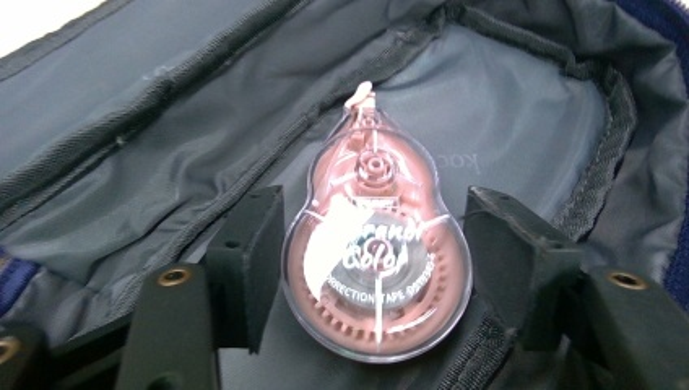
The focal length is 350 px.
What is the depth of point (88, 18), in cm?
15.1
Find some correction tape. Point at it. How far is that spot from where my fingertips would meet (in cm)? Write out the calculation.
Where the fingertips would meet: pixel (374, 218), depth ≈ 11.4 cm
Correction tape: pixel (376, 262), depth ≈ 7.8 cm
Ahead = object depth − fingertip depth = 7.8 − 11.4 = -3.6 cm
Right of the fingertips ≈ -0.3 cm
Down from the fingertips ≈ 0.7 cm
Total distance = √(ahead² + right² + down²) = √((-3.6)² + (-0.3)² + 0.7²) = 3.7 cm
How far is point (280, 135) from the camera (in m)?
0.136
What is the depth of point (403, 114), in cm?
14.1
